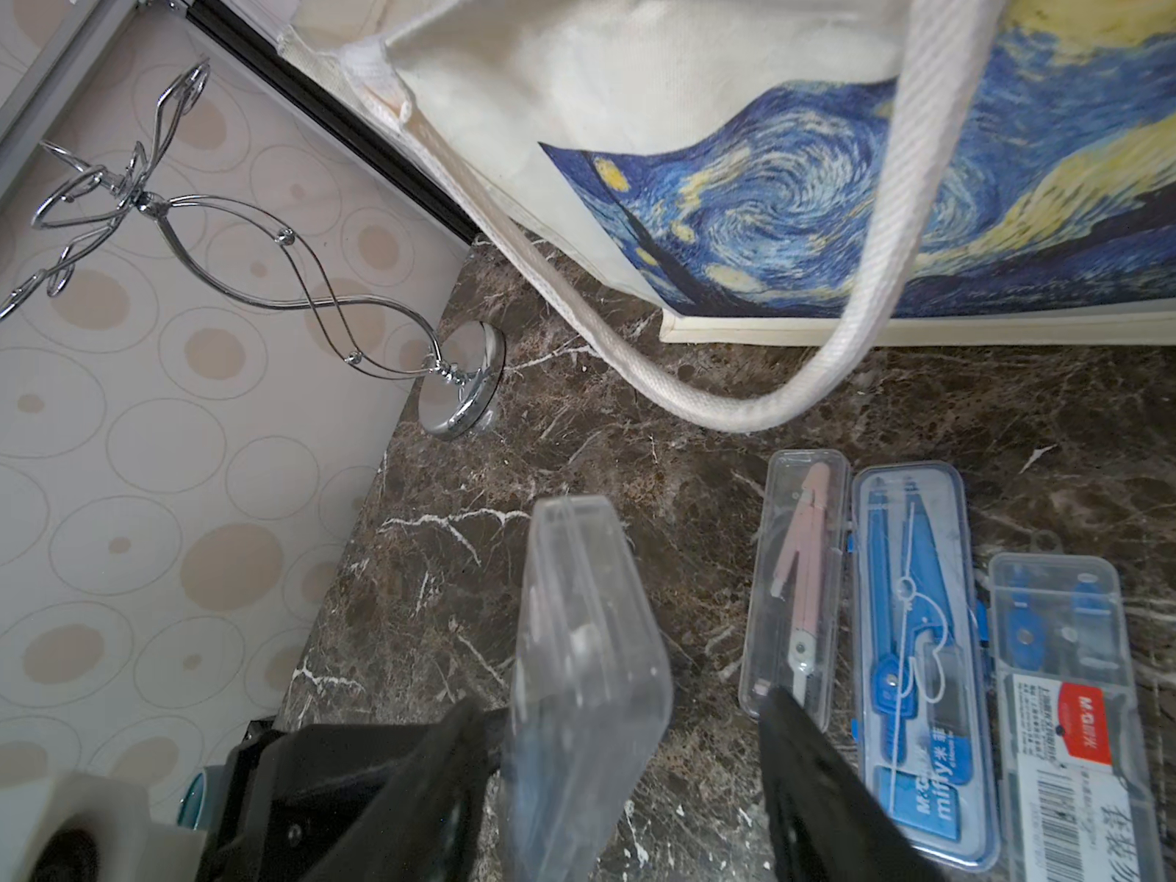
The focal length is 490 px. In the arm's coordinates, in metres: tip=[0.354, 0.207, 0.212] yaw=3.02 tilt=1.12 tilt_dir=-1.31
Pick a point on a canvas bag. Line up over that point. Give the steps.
Canvas bag: at (497, 90)
Spot straight below the gripper: (873, 737)
Offset right in the picture ≈ -0.036 m
Offset up in the picture ≈ 0.202 m
Picture right, in the arm's axes = (cos(yaw), sin(yaw)) = (cos(3.02), sin(3.02)) = (-0.993, 0.121)
Picture up, in the arm's axes = (-sin(yaw), cos(yaw)) = (-0.121, -0.993)
Move = offset right * picture right + offset up * picture up = -0.036 * (-0.993, 0.121) + 0.202 * (-0.121, -0.993) = (0.011, -0.205) m
New position = tip + move = (0.354, 0.207) + (0.011, -0.205) = (0.365, 0.002) m
Length of the move = sqrt(0.011^2 + (-0.205)^2) = 0.205 m
Lined up before moving (within 0.02 m)? 0.205 >= 0.02, so no
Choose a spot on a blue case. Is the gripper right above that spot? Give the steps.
Blue case: at (919, 666)
Spot straight below the gripper: (873, 737)
Offset right in the picture ≈ 0.025 m
Offset up in the picture ≈ 0.026 m
Picture right, in the arm's axes = (cos(yaw), sin(yaw)) = (cos(3.02), sin(3.02)) = (-0.993, 0.121)
Picture up, in the arm's axes = (-sin(yaw), cos(yaw)) = (-0.121, -0.993)
Move = offset right * picture right + offset up * picture up = 0.025 * (-0.993, 0.121) + 0.026 * (-0.121, -0.993) = (-0.028, -0.023) m
New position = tip + move = (0.354, 0.207) + (-0.028, -0.023) = (0.326, 0.184) m
Length of the move = sqrt((-0.028)^2 + (-0.023)^2) = 0.036 m
Lined up (within 0.02 m)? 0.036 >= 0.02, so no
